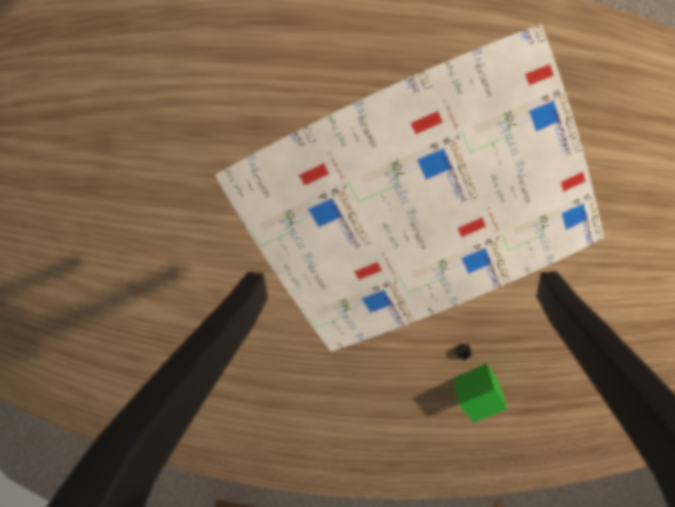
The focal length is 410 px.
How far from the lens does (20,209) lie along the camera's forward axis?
0.39 m

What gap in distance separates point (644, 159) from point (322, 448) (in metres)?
0.51

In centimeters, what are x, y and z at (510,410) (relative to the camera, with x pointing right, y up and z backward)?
(20.5, -20.2, -44.9)

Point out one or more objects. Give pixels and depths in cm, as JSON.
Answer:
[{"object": "block", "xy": [479, 392], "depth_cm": 38.4}, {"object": "nut", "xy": [465, 354], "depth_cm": 40.1}]

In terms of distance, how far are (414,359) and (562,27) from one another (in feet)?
1.14

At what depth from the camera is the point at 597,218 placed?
0.32 metres

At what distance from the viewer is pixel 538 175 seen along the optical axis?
306mm

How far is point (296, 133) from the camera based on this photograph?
312mm

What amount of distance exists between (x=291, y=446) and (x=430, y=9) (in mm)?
531

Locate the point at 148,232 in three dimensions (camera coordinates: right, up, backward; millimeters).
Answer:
(-188, 15, -374)

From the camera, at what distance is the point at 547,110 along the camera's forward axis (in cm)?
27.9

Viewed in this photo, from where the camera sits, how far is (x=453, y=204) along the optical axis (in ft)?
1.07

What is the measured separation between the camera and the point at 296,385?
0.45m

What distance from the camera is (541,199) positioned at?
316 mm
